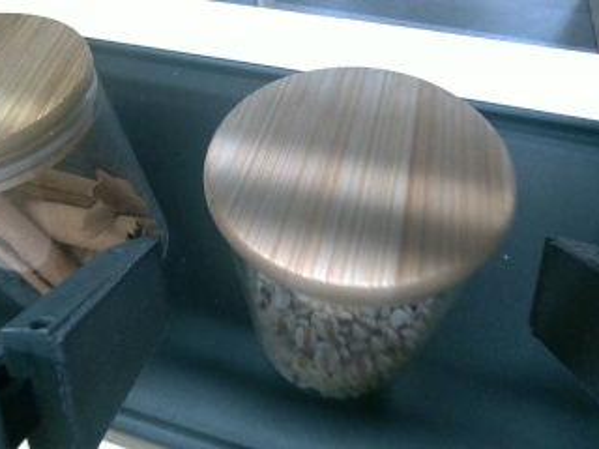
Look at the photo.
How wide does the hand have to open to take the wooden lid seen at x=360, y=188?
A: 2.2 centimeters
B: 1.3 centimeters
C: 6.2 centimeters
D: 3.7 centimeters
C
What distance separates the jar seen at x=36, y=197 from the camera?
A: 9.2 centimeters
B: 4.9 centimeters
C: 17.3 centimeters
A
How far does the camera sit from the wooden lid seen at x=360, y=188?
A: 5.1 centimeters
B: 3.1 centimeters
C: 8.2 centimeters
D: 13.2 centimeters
C
